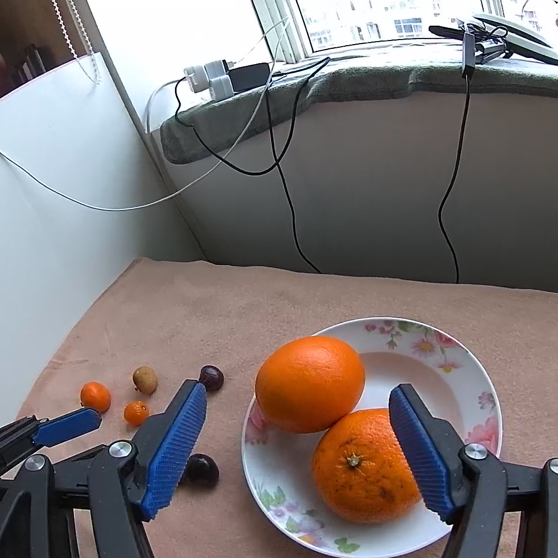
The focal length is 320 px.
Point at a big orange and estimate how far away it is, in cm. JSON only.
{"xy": [311, 380], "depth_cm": 18.3}
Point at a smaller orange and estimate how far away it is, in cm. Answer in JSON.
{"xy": [94, 394], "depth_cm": 29.1}
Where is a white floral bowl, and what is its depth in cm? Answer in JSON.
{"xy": [400, 350], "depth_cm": 23.6}
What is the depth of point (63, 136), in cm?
34.4
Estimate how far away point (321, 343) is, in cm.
20.5
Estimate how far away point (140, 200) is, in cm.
51.6
